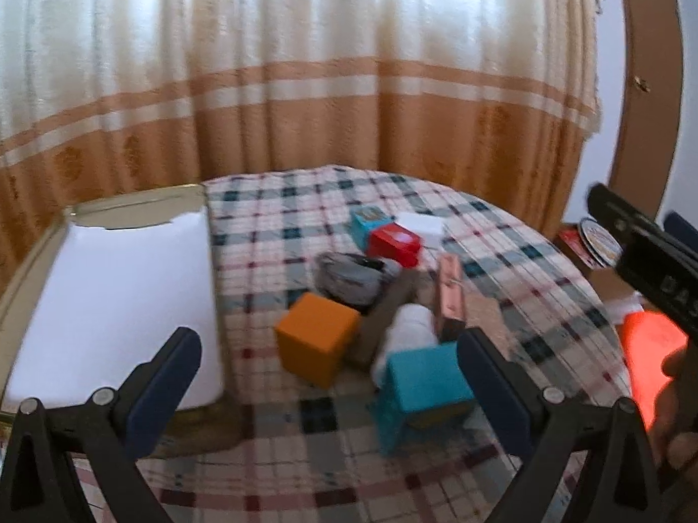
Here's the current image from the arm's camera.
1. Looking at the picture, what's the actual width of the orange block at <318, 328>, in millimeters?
The real width of the orange block at <318, 328> is roughly 42 millimeters.
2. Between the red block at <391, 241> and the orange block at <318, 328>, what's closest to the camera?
Of the two, the red block at <391, 241> and the orange block at <318, 328>, the one nearest the camera is the orange block.
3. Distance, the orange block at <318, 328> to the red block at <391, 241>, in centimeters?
The actual distance between the orange block at <318, 328> and the red block at <391, 241> is close to 12.4 centimeters.
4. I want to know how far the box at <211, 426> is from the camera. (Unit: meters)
The distance from the camera to the box at <211, 426> is 0.121 meters.
